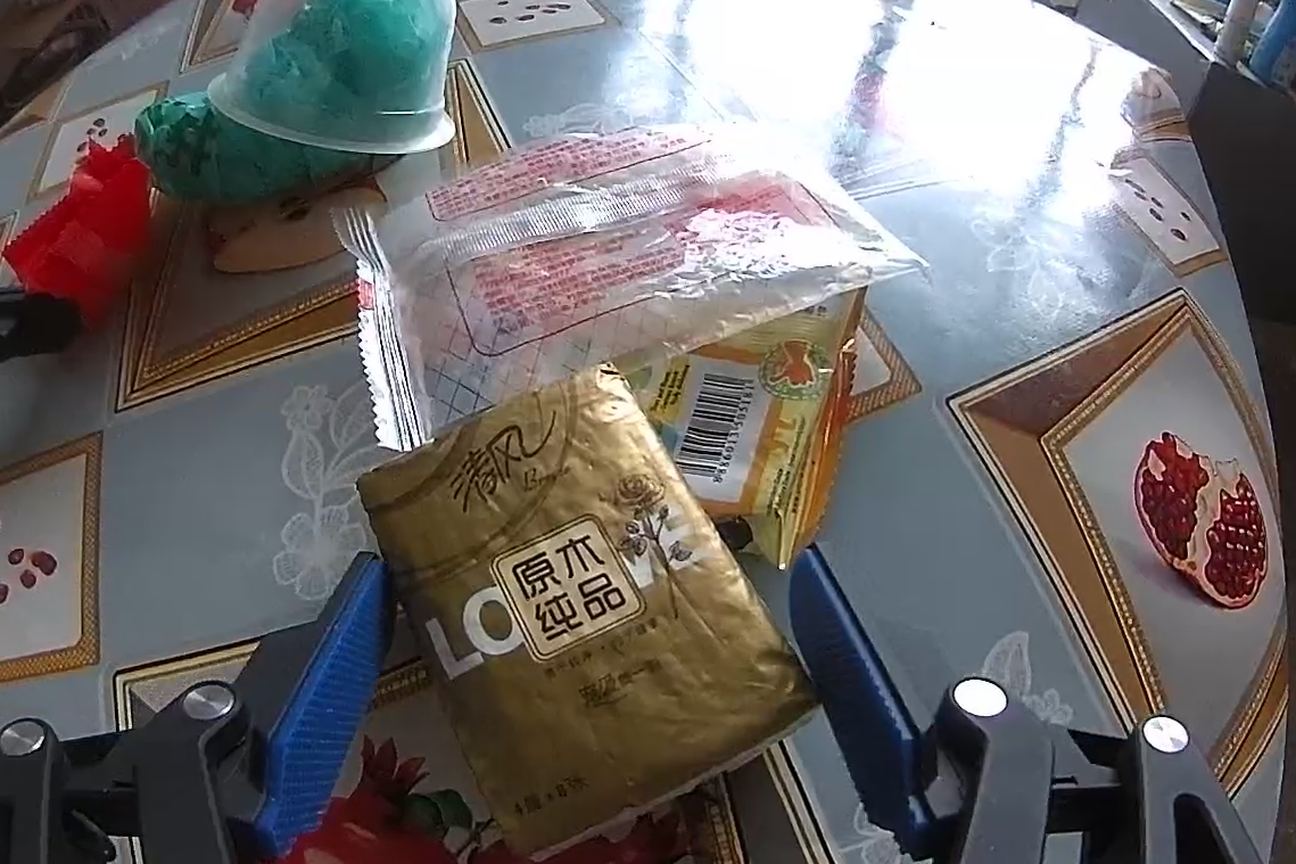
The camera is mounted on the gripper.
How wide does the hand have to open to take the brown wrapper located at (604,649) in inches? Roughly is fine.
Looks like 2 inches.
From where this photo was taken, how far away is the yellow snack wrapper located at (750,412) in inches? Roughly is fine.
About 5 inches.
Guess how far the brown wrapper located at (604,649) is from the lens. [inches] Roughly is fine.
Maybe 4 inches.
